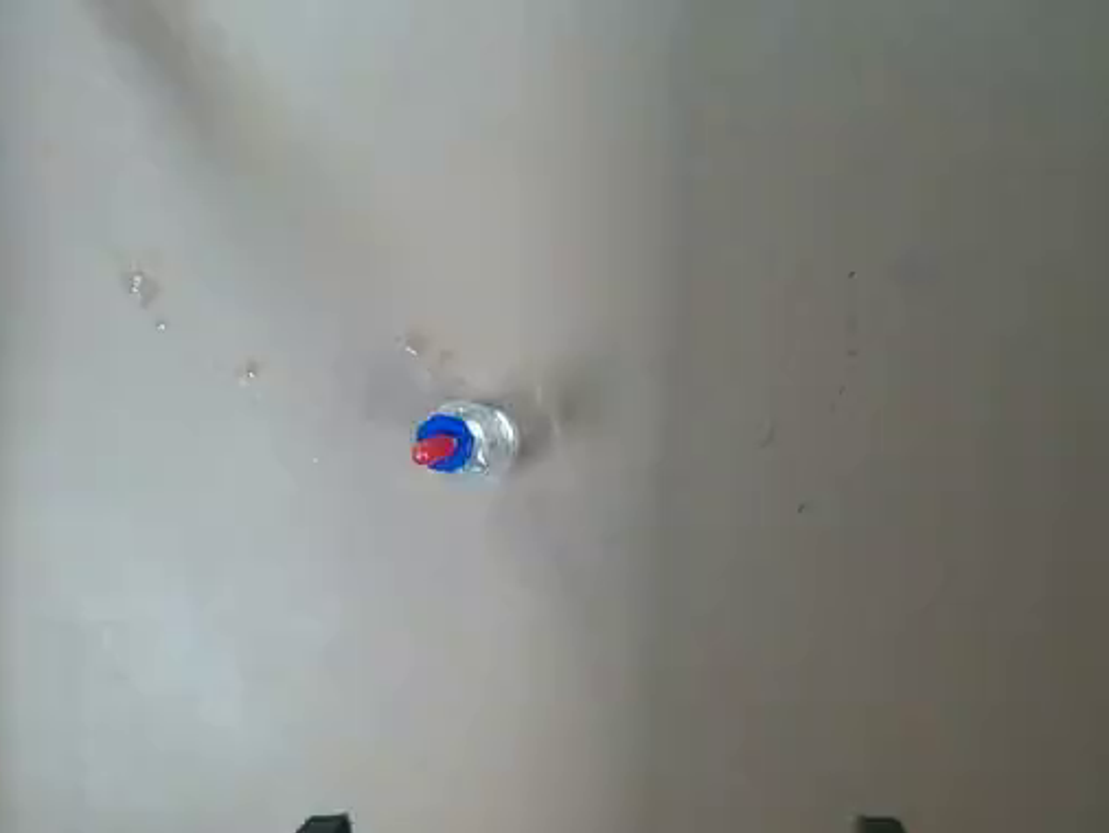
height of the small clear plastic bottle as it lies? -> Its top is 0.109 meters up.
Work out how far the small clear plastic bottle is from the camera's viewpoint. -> The camera is 0.522 meters from the small clear plastic bottle.
